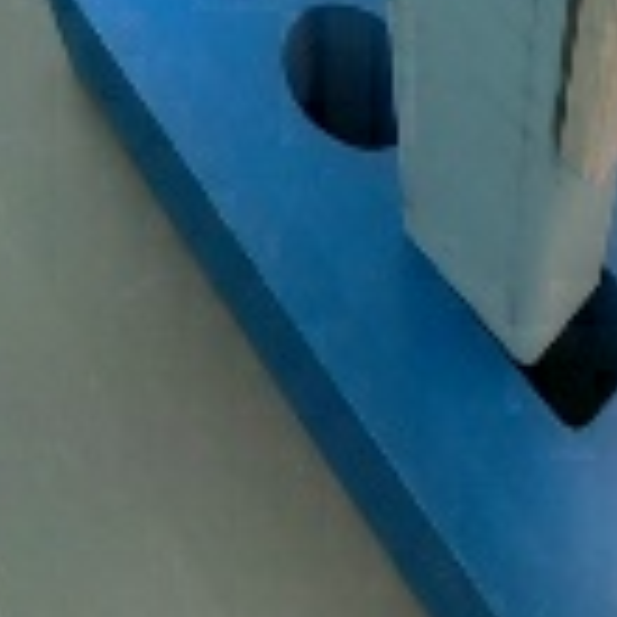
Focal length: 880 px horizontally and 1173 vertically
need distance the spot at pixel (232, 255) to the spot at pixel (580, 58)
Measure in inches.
They're about 4.5 in apart.

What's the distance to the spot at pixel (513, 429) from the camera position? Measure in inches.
The spot at pixel (513, 429) sits about 7.1 in away.

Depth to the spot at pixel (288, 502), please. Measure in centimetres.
It's about 23.5 cm away.

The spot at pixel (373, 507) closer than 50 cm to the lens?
yes

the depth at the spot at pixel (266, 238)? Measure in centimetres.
Roughly 20.9 cm from the viewpoint.

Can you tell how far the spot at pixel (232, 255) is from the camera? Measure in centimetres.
Depth: 22.2 cm.

